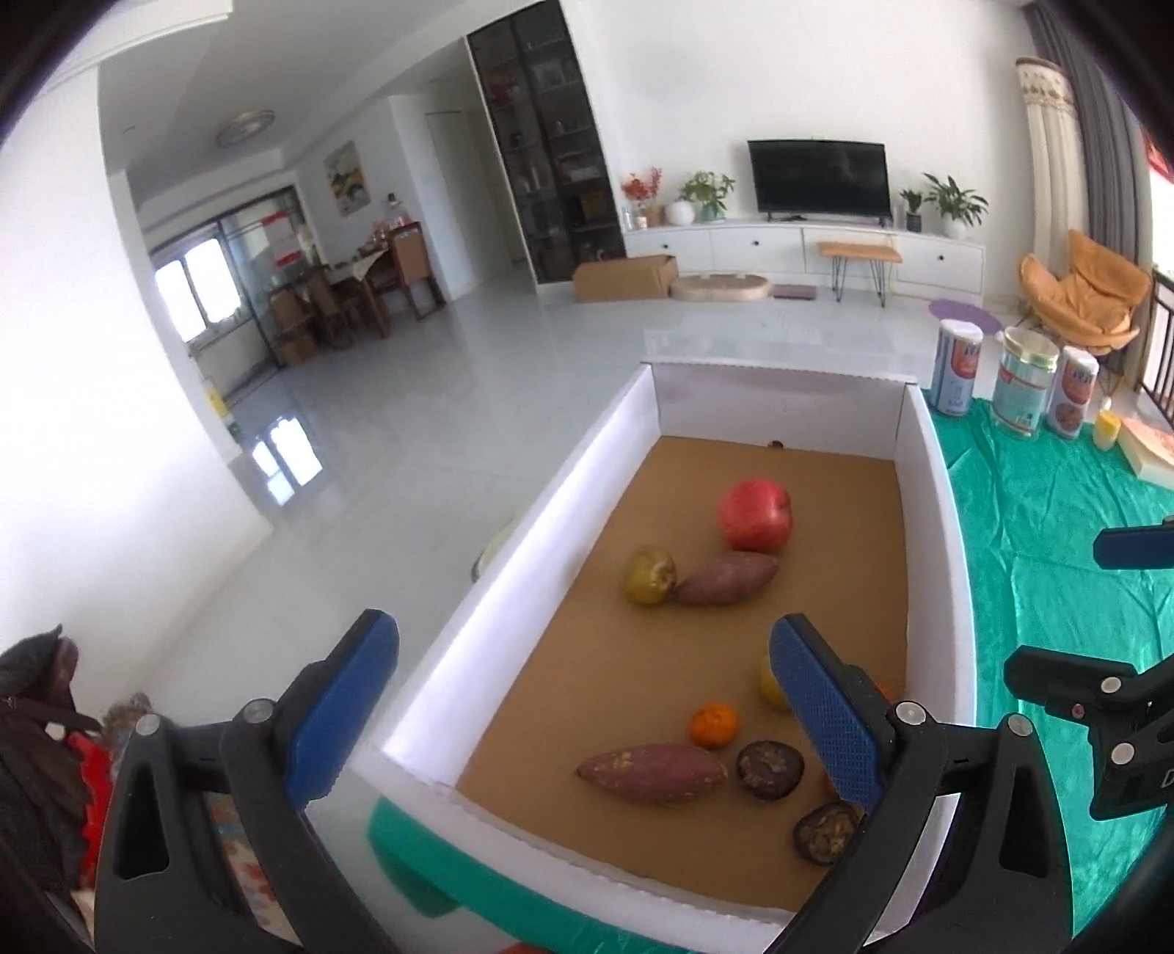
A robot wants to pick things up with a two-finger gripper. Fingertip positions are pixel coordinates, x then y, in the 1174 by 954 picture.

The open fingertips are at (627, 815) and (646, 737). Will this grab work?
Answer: Yes

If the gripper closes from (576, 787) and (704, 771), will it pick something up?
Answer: No

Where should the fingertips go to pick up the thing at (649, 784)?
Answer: [[646, 818], [655, 737]]

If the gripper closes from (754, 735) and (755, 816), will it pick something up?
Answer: Yes

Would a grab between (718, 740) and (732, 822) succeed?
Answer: No

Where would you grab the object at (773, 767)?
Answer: [[765, 823], [768, 726]]

